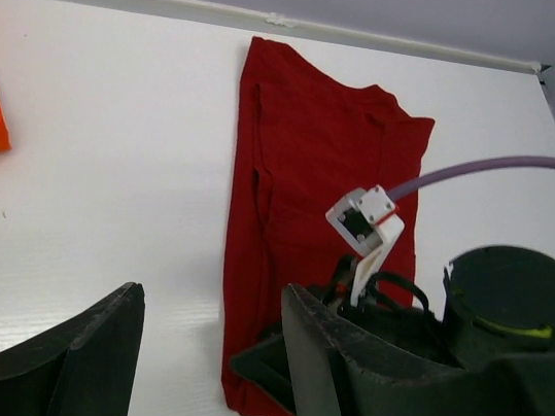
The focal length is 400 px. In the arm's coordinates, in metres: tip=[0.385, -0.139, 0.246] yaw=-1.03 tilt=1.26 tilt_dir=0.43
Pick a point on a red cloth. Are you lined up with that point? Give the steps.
Red cloth: pixel (319, 139)
Where the gripper would land if it went straight down: (139, 351)
Gap right in the image ~ 0.188 m
Gap up in the image ~ 0.245 m
Image right, in the arm's axes = (cos(yaw), sin(yaw)) = (cos(-1.03), sin(-1.03)) = (0.515, -0.857)
Image up, in the arm's axes = (-sin(yaw), cos(yaw)) = (0.857, 0.515)
Move = gap right * image right + gap up * image up = 0.188 * (0.515, -0.857) + 0.245 * (0.857, 0.515) = (0.307, -0.035) m
New position = tip + move = (0.385, -0.139) + (0.307, -0.035) = (0.692, -0.174) m
Length of the move = sqrt(0.307**2 + (-0.035)**2) = 0.309 m
Lined up (within 0.02 m)? 0.309 >= 0.02, so no
